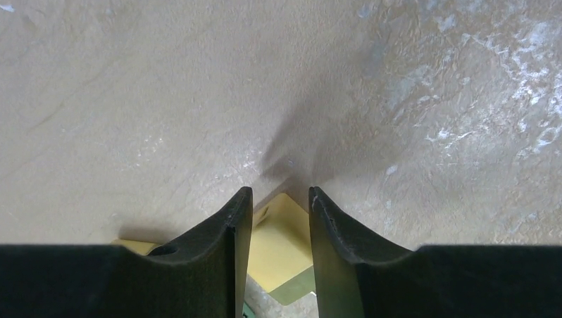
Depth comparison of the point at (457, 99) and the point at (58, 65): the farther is the point at (58, 65).
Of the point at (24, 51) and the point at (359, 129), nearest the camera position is the point at (359, 129).
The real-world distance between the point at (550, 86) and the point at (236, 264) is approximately 13.7 cm.
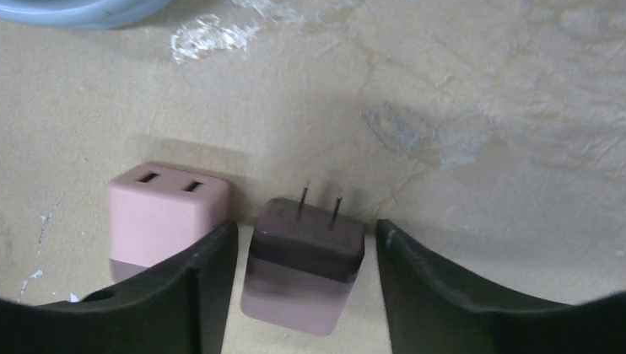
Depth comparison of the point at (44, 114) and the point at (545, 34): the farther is the point at (44, 114).
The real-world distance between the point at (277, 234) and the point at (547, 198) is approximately 10.4 cm.
